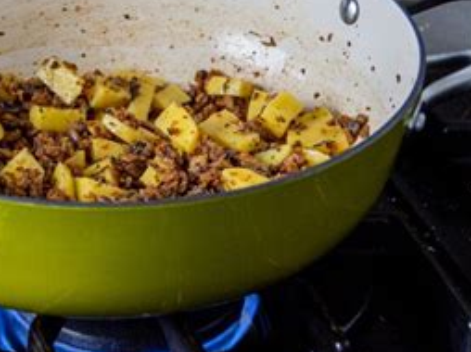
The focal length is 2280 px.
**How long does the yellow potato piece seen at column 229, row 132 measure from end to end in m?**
~0.029 meters.

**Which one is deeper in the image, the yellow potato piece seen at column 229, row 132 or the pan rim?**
The yellow potato piece.

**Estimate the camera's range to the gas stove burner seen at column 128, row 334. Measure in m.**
~1.016 meters.

